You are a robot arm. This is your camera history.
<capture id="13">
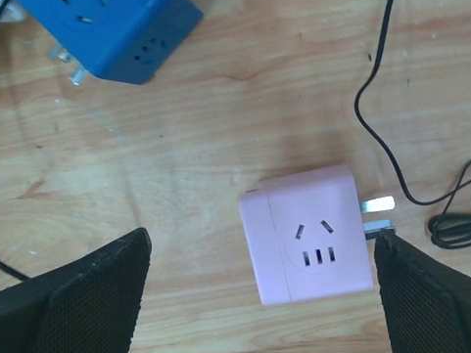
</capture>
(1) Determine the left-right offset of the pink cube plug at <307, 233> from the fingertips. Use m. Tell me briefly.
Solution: Looks like 0.020 metres right.
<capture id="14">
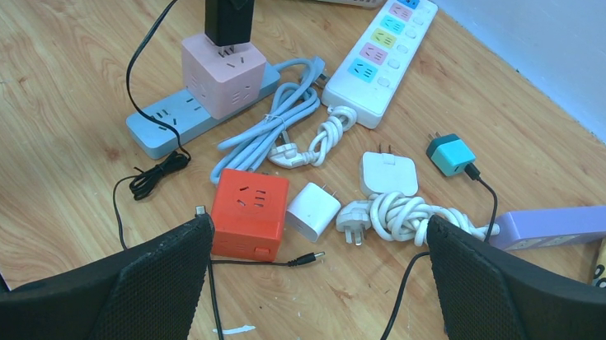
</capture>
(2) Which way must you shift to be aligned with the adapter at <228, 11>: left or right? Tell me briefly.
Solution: Left for the adapter at <228, 11>.
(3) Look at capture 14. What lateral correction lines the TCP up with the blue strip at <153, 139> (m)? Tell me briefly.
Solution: It's 0.167 metres left.
